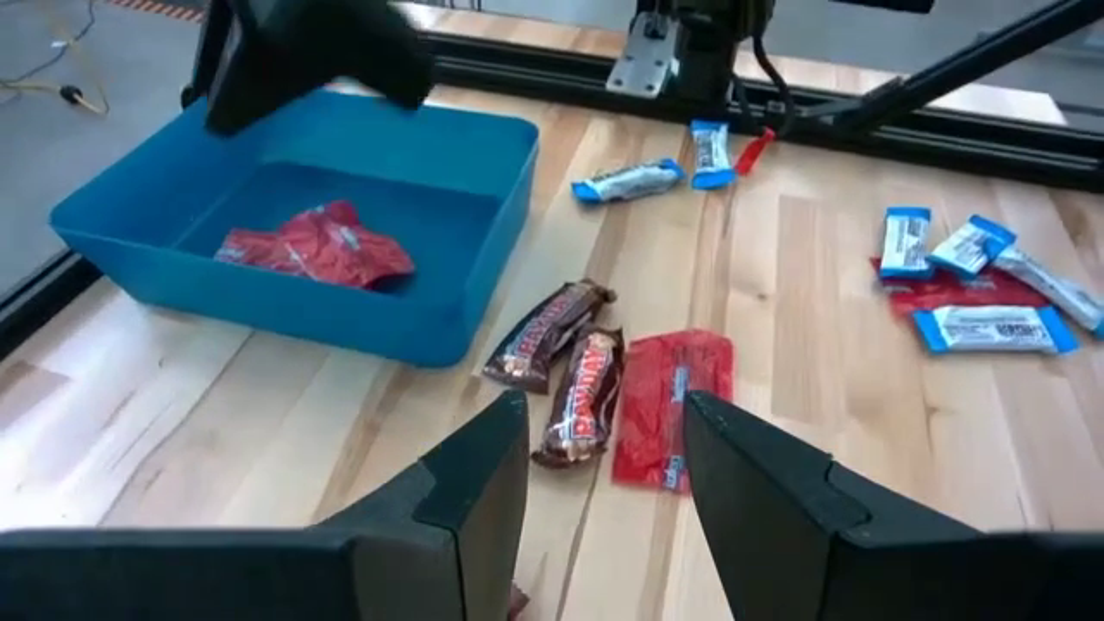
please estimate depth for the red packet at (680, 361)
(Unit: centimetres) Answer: 33.2 centimetres.
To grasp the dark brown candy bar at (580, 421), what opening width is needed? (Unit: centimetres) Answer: 3.2 centimetres.
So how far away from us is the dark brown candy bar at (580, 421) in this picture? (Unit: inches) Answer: 11.4 inches.
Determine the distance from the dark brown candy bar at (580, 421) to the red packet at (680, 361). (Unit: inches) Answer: 3.1 inches.
